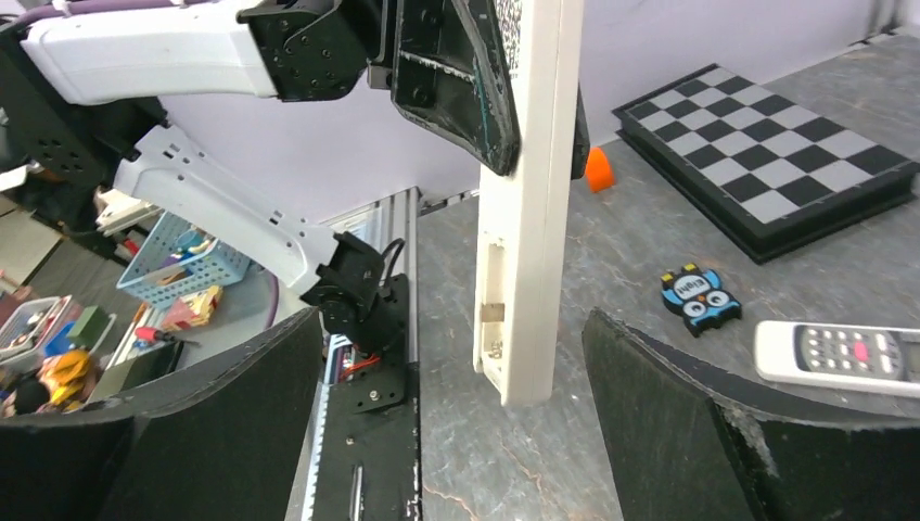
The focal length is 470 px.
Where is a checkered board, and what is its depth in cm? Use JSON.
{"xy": [783, 176], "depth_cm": 47.6}
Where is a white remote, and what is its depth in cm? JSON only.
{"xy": [826, 355], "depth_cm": 36.8}
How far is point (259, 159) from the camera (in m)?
0.745
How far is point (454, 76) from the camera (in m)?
0.175
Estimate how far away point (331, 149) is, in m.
0.748
